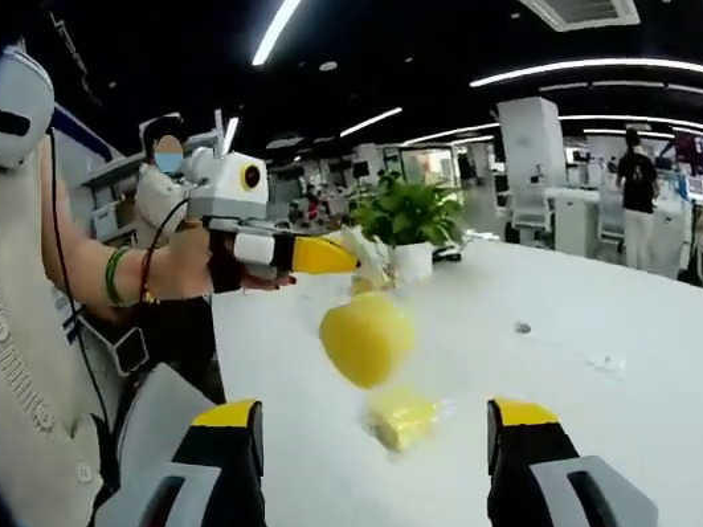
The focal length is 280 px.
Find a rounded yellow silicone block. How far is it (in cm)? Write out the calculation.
Location: (364, 333)
Edge pixels: (337, 307), (397, 367)
Apparent size = √((397 - 337)² + (367 - 307)²) = 85 px
Real size ≈ 6.7 cm
Depth = focal length · real size / apparent size = 280 · 6.7 / 85 = 22.1 cm
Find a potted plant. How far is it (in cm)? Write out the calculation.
Location: (415, 216)
Edge pixels: (376, 188), (439, 246)
Apparent size = √((439 - 376)² + (246 - 188)²) = 86 px
Real size ≈ 26.9 cm
Depth = focal length · real size / apparent size = 280 · 26.9 / 86 = 87.6 cm
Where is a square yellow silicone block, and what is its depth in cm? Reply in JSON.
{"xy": [403, 417], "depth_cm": 35.6}
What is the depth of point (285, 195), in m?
5.852
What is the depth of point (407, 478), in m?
0.297
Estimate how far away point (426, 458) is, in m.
0.322
